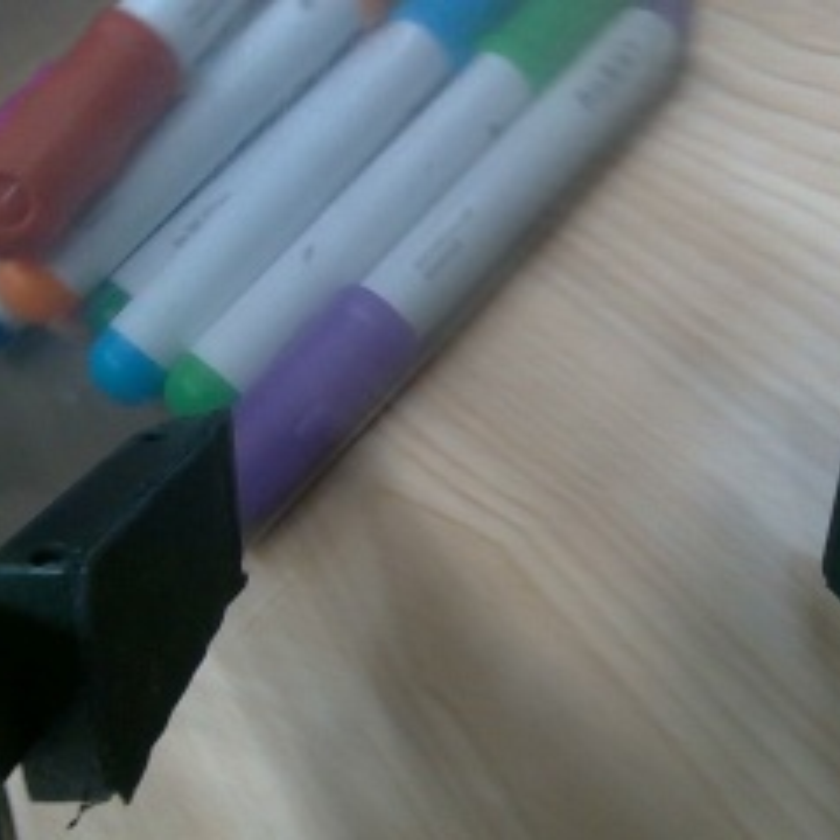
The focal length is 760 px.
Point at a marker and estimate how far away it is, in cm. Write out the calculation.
Location: (229, 232)
Edge pixels: (253, 144), (320, 206)
Apparent size = √((320 − 253)² + (206 − 144)²) = 91 px
Real size ≈ 1.6 cm
Distance = focal length × real size ÷ apparent size = 760 × 1.6 ÷ 91 = 13.4 cm
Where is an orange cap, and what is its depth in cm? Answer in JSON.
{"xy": [75, 131], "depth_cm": 12.7}
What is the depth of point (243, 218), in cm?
13.4
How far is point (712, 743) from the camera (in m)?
0.102
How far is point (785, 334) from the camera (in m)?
0.129
